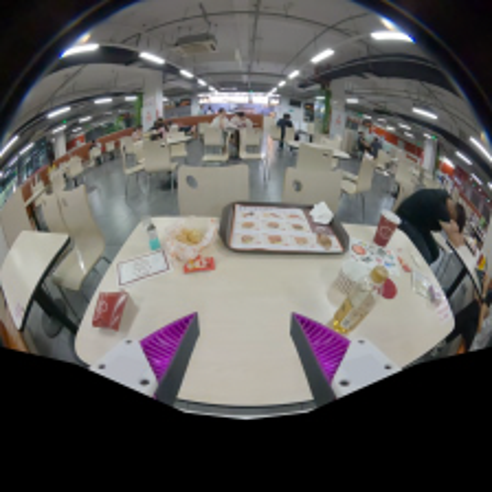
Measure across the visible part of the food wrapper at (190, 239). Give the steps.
Actual size ≈ 14.3 cm
Opposite edges: (165, 239), (214, 239)
Size in the image = 214 − 165 = 49 px
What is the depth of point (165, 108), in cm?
526.2
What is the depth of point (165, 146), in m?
1.889
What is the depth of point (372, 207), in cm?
249.1
